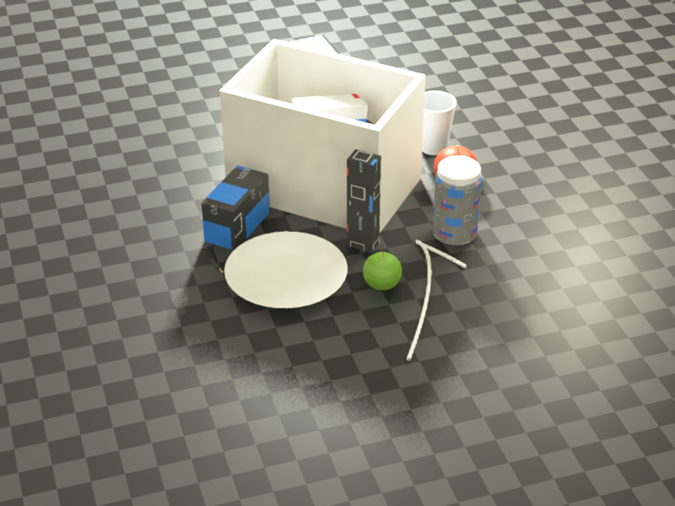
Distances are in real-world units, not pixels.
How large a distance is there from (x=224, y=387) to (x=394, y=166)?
1.742ft

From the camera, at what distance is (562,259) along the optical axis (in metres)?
2.303

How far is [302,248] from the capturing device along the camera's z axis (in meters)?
2.312

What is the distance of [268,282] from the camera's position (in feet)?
7.378

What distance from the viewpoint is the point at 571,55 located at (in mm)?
2858

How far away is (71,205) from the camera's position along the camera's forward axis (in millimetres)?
2429

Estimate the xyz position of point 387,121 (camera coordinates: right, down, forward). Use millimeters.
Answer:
(84, -220, 2245)

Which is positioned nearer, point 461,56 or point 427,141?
point 427,141

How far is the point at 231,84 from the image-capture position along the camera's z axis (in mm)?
2335

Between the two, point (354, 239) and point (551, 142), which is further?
point (551, 142)

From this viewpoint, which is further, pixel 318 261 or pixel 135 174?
pixel 135 174

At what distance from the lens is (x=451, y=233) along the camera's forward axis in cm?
231.1

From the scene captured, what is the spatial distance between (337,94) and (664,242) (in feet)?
2.101

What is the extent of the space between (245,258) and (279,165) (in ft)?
0.608

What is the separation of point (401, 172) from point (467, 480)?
0.670 metres

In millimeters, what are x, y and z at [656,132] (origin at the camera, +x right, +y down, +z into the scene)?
(619, -234, 2618)

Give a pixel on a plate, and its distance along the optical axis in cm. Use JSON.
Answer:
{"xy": [285, 269], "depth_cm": 227.6}

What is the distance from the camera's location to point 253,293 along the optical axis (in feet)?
7.272
